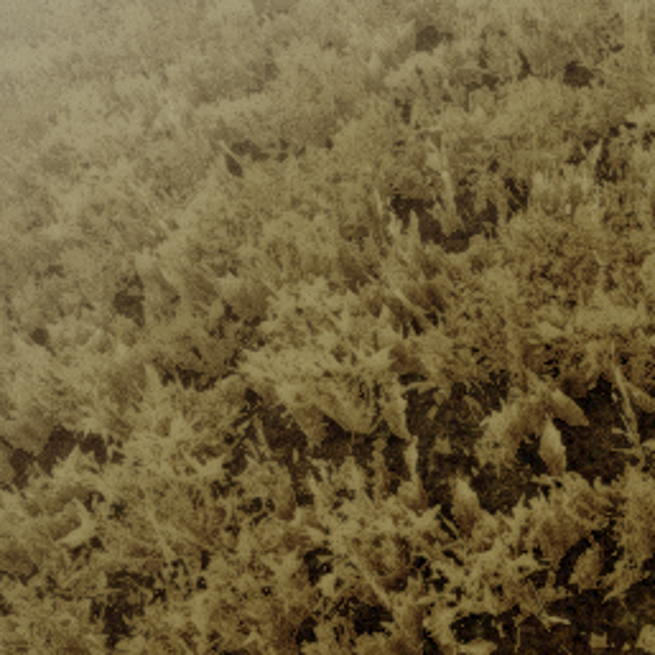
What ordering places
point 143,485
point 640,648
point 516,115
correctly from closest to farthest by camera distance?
point 640,648, point 143,485, point 516,115

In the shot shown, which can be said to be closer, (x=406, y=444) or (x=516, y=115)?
(x=406, y=444)

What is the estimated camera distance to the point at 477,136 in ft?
13.9

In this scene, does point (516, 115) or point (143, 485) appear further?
point (516, 115)

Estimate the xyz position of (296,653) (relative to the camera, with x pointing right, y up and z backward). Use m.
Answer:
(-0.11, -1.23, -3.52)

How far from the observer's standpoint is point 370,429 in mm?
3963

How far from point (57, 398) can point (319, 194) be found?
67.3 inches

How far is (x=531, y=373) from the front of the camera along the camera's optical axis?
346 cm

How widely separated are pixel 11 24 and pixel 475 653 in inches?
295

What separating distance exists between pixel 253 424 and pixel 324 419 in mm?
346

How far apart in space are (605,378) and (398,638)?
1.30m

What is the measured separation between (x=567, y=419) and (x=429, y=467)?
642 mm

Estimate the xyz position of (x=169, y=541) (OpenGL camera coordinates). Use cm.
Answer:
(-69, -90, -390)

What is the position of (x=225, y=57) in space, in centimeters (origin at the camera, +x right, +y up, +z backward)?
(-77, 206, -594)

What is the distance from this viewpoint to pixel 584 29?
465 centimetres

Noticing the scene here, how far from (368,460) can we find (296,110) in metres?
2.45

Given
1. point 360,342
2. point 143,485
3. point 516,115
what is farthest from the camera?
point 516,115

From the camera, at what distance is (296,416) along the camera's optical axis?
3910mm

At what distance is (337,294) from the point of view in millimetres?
4201

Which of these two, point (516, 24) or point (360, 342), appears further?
point (516, 24)

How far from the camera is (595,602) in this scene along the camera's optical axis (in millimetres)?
3205

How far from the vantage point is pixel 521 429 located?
363cm

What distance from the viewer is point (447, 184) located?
14.5 feet
